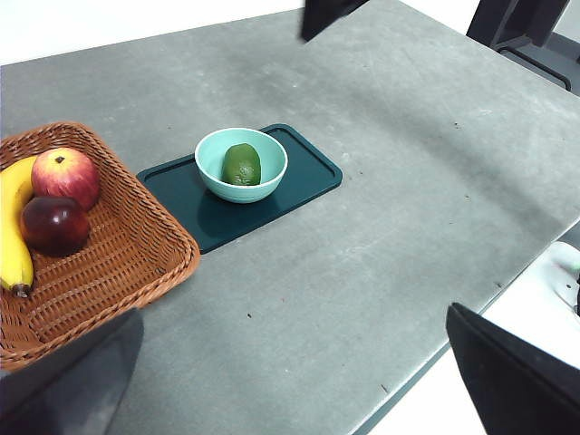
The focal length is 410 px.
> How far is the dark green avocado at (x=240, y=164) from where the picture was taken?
roughly 54.1 centimeters
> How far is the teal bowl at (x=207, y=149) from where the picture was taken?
roughly 54.6 centimeters
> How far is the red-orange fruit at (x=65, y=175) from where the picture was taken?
roughly 45.3 centimeters
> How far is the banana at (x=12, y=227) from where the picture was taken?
roughly 42.9 centimeters
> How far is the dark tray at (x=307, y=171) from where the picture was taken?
roughly 61.8 centimeters
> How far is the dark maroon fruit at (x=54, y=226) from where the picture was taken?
roughly 42.0 centimeters
